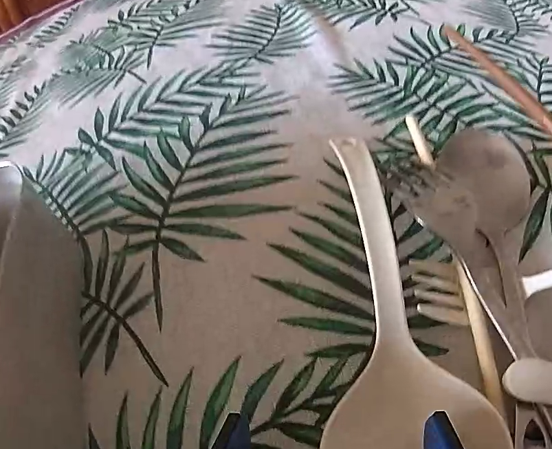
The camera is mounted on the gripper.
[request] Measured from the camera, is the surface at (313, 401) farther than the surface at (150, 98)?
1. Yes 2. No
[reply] 2
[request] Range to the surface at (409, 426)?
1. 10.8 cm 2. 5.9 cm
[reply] 1
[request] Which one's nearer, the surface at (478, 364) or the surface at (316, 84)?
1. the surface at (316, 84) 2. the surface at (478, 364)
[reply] 2
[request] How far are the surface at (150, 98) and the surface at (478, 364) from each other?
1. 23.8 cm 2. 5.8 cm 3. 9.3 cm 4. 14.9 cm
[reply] 1
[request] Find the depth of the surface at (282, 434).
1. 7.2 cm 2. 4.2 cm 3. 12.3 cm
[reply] 3
